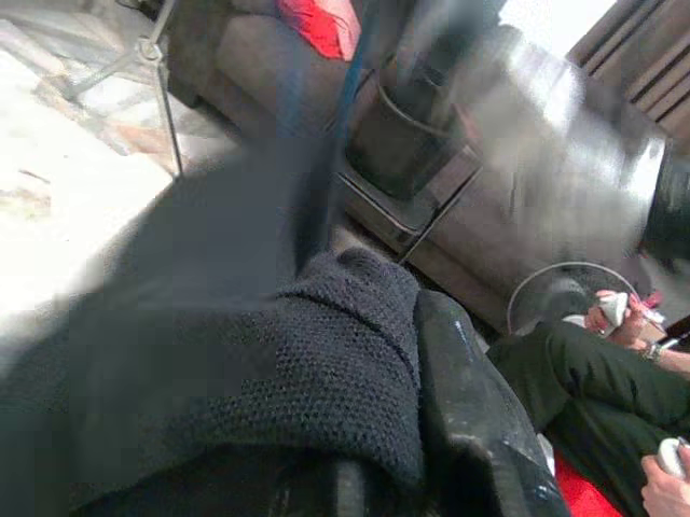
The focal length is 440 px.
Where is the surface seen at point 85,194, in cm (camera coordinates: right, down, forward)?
(-68.9, -16.5, 114.7)

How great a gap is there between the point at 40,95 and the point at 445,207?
125.0cm

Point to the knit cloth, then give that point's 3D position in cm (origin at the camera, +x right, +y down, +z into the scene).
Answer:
(322, 344), at (-0.3, 1.2, 5.8)

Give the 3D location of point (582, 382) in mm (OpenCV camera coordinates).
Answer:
(412, 220, 760)

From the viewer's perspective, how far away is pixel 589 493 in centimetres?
75.0

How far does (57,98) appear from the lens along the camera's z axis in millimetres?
1341

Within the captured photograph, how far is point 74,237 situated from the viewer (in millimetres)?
1044

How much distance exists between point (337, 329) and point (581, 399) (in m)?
0.863

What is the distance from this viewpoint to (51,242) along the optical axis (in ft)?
3.283

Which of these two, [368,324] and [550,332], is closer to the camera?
[368,324]

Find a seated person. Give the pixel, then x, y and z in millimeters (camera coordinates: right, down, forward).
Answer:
(605, 366), at (451, 192, 758)

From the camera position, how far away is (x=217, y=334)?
6.7 cm

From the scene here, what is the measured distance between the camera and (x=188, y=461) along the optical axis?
2.51 inches

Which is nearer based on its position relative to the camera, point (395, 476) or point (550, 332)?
point (395, 476)

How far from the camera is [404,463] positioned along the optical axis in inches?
2.12

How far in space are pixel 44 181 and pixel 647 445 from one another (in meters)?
1.433

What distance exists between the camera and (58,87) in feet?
4.498

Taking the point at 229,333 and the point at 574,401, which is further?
the point at 574,401

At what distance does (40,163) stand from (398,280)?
1.358 meters
